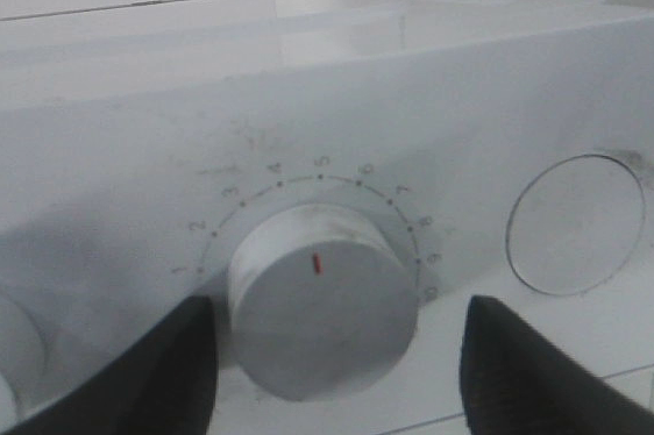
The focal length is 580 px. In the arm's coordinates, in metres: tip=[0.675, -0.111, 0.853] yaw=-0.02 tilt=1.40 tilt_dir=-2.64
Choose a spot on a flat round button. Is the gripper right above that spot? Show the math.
Flat round button: at (573, 226)
Going straight down, the gripper lands at: (333, 340)
Error right in the picture ≈ -0.015 m, after correcting for the viewing angle (in raw pixels, the point is right of the landing spot)
Error up in the picture ≈ 0.005 m
Picture right, in the arm's axes = (cos(yaw), sin(yaw)) = (cos(-0.02), sin(-0.02)) = (1.000, -0.020)
Picture up, in the arm's axes = (-sin(yaw), cos(yaw)) = (0.020, 1.000)
Move = error right * picture right + error up * picture up = -0.015 * (1.000, -0.020) + 0.005 * (0.020, 1.000) = (-0.015, 0.005) m
New position = tip + move = (0.675, -0.111) + (-0.015, 0.005) = (0.660, -0.106) m
Distance to move = sqrt((-0.015)^2 + 0.005^2) = 0.016 m
Lined up (within 0.02 m)? 0.016 < 0.02, so yes
